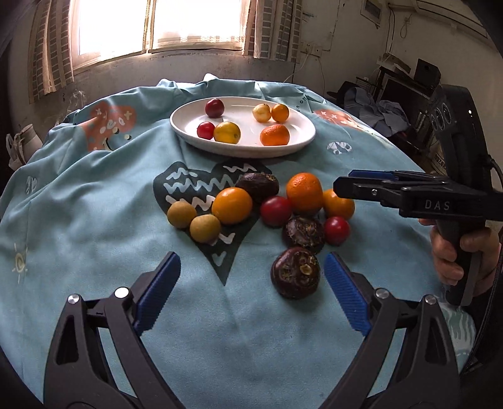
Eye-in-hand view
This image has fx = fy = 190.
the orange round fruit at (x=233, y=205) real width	3.7 cm
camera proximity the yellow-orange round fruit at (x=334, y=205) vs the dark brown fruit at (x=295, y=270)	The dark brown fruit
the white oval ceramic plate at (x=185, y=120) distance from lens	32.4 cm
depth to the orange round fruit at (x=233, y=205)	17.8 cm
